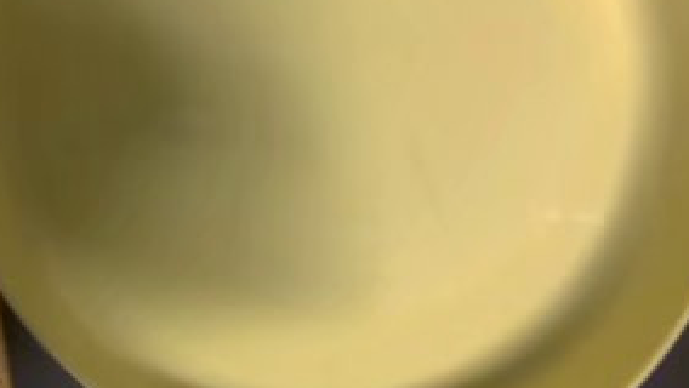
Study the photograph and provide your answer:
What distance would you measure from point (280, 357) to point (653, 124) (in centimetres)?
11.1

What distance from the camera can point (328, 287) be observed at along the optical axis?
17.0 centimetres

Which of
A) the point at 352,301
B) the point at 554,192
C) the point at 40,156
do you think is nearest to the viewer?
the point at 40,156

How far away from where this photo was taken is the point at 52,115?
0.496 feet

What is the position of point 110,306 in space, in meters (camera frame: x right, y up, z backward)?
(-0.045, -0.022, -0.147)

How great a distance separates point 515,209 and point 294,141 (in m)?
0.055

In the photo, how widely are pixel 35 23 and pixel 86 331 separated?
62 mm

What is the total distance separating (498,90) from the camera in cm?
19.3

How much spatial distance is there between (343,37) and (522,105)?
0.047m

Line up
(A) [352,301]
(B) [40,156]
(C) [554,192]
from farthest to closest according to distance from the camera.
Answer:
(C) [554,192] → (A) [352,301] → (B) [40,156]

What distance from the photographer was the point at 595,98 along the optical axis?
202mm

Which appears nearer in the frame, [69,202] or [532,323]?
[69,202]

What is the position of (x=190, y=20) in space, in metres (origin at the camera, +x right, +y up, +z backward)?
(-0.033, 0.037, -0.166)

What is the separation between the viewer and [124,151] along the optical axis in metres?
0.157

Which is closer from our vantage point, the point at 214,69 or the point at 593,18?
the point at 214,69

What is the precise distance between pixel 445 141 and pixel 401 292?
1.43 inches

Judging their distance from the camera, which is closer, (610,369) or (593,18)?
(610,369)

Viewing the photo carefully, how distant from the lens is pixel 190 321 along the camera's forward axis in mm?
155

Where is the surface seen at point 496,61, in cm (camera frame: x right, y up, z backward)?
(3.5, 3.2, -19.4)

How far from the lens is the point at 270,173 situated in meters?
0.169

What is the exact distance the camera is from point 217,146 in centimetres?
16.5

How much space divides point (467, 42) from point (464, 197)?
0.037 metres

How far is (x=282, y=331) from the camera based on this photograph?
16.4cm
